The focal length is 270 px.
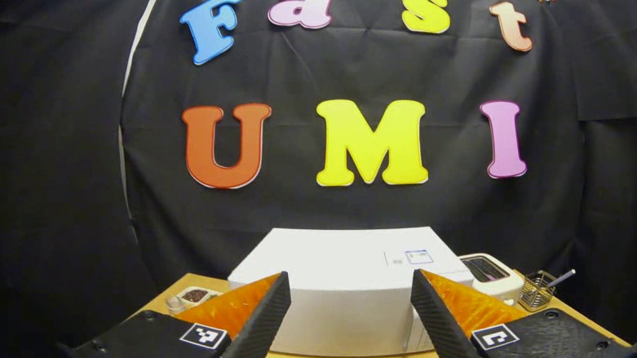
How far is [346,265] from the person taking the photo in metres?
0.409

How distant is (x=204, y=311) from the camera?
0.339ft

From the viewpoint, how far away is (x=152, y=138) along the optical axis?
2.443 feet

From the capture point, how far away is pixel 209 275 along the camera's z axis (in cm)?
80.1

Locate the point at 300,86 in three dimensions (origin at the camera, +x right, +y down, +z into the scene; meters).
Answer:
(-0.062, -0.319, 0.748)

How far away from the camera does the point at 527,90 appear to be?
0.644m

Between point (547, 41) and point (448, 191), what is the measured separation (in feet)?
2.890

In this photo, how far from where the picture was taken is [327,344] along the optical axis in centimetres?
37.0

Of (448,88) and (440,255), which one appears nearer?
(440,255)

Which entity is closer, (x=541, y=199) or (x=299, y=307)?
(x=299, y=307)

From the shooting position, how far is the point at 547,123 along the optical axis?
648mm

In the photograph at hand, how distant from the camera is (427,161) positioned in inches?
29.11

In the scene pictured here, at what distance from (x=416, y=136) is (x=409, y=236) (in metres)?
0.378

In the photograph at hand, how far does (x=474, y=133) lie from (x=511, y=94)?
0.233 m

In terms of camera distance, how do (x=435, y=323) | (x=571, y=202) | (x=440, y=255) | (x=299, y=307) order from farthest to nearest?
(x=571, y=202) → (x=440, y=255) → (x=299, y=307) → (x=435, y=323)

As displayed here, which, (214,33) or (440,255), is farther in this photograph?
(214,33)

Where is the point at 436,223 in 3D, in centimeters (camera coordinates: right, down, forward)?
(36.3, 16.6, 74.3)

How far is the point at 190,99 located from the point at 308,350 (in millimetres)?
843

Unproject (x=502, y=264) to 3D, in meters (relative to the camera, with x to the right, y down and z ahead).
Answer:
(0.396, 0.230, 0.447)

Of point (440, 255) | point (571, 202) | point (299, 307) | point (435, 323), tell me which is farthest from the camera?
point (571, 202)

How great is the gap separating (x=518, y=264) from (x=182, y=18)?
1652mm

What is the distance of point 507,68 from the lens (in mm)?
662

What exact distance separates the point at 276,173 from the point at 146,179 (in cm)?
46.0
